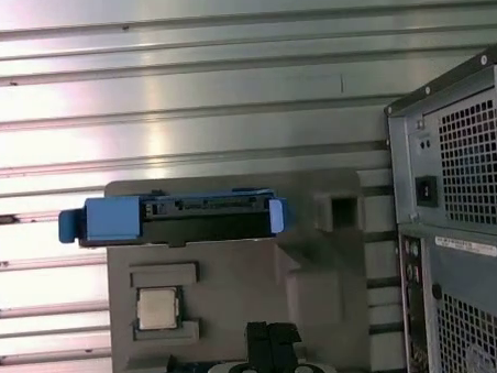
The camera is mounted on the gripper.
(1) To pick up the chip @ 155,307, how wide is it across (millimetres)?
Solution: About 35 mm across.
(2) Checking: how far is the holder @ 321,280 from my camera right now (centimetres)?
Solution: Roughly 37.1 cm from the viewpoint.
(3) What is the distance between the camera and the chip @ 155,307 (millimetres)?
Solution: I'd say 357 mm.
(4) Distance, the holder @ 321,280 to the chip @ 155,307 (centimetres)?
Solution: Just about 14.1 cm.
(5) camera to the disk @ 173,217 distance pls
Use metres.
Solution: Somewhere near 0.222 m.
